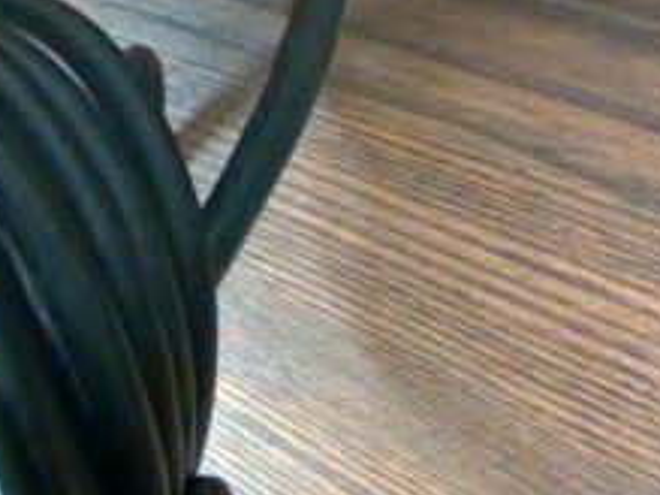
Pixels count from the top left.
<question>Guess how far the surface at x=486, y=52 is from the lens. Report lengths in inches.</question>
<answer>Its depth is about 6.0 inches.</answer>
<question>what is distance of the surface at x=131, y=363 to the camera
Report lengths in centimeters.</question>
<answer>8.8 centimeters, roughly.</answer>
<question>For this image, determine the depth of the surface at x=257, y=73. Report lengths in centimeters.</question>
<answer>Maybe 17.5 centimeters.</answer>
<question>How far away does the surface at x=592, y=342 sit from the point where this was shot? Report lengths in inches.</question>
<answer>It's about 6.1 inches away.</answer>
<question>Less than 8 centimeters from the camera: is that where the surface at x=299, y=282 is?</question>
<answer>No.</answer>
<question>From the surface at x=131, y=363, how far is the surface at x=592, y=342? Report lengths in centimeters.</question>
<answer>Best guess: 8.7 centimeters.</answer>
